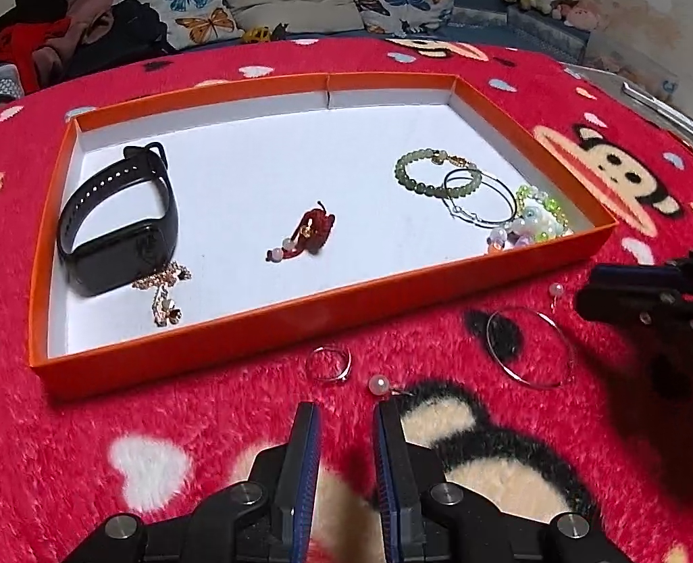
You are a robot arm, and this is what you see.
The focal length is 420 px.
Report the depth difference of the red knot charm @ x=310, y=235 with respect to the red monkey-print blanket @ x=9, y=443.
79mm.
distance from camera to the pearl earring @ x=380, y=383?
160mm.
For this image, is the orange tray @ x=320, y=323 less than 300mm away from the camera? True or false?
True.
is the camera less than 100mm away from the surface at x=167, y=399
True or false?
False.
